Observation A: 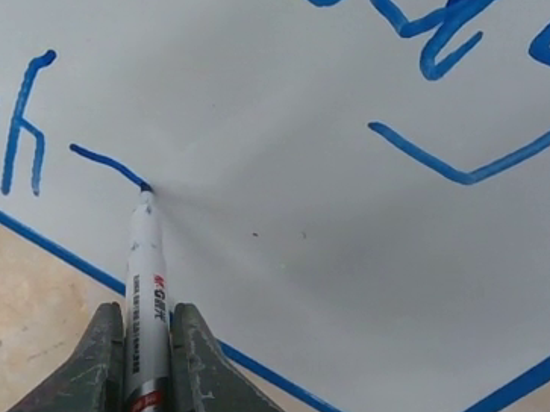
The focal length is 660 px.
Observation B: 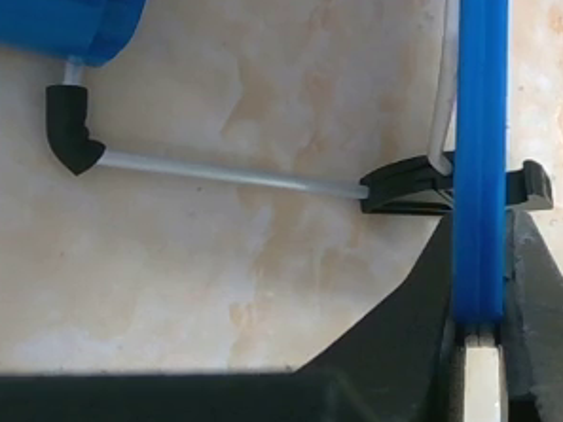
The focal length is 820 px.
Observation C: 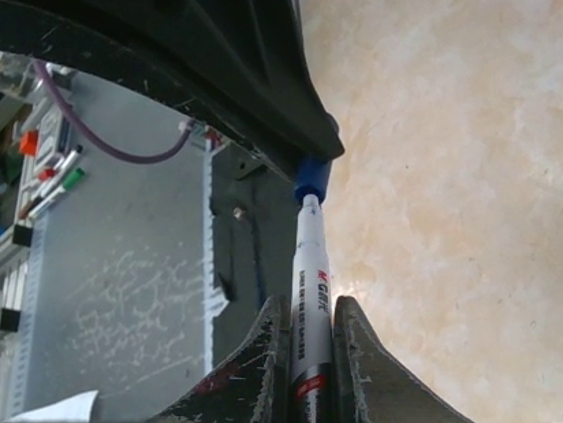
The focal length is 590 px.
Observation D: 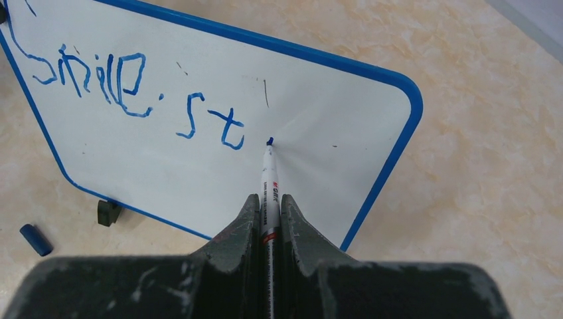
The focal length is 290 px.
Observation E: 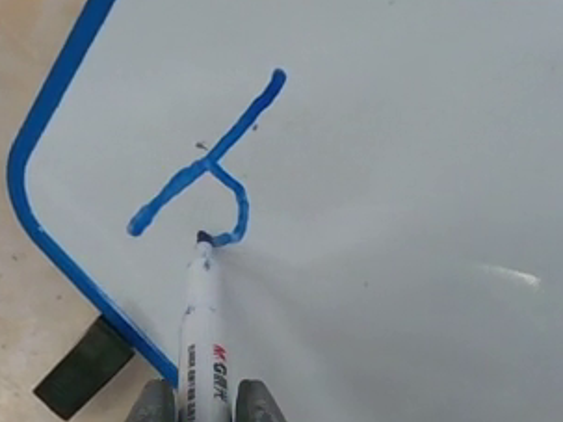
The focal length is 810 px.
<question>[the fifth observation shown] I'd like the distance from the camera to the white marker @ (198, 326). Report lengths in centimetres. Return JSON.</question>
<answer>{"estimate_cm": 15.5}</answer>
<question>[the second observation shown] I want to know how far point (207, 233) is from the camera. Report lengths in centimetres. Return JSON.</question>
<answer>{"estimate_cm": 27.2}</answer>
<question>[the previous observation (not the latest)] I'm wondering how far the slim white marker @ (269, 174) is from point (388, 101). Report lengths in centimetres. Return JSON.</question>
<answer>{"estimate_cm": 7.8}</answer>
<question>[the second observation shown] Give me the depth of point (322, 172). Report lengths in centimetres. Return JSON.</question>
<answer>{"estimate_cm": 29.1}</answer>
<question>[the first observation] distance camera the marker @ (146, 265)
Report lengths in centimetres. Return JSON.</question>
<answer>{"estimate_cm": 15.7}</answer>
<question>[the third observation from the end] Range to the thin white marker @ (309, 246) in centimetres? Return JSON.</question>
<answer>{"estimate_cm": 16.7}</answer>
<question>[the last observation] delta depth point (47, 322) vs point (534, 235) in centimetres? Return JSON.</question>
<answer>{"estimate_cm": 8.0}</answer>
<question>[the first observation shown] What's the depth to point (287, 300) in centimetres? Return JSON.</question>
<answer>{"estimate_cm": 20.4}</answer>
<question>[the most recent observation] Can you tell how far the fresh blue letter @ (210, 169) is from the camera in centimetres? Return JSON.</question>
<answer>{"estimate_cm": 18.9}</answer>
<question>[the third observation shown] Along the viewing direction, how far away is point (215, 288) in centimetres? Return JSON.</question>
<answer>{"estimate_cm": 49.0}</answer>
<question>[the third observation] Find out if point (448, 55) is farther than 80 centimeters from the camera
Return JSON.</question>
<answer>{"estimate": false}</answer>
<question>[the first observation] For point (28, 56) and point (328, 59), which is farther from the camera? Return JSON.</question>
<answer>{"estimate": "point (28, 56)"}</answer>
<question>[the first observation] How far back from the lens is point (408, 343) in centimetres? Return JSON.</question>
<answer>{"estimate_cm": 19.8}</answer>
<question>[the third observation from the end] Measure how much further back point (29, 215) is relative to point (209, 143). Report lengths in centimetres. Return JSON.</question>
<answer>{"estimate_cm": 27.7}</answer>
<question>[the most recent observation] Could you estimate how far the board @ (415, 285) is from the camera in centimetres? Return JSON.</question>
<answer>{"estimate_cm": 17.7}</answer>
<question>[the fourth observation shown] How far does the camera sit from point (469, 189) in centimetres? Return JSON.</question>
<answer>{"estimate_cm": 31.4}</answer>
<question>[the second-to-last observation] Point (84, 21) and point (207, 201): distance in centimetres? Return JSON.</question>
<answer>{"estimate_cm": 16.3}</answer>
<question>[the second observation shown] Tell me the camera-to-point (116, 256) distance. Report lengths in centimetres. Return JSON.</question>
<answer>{"estimate_cm": 26.0}</answer>
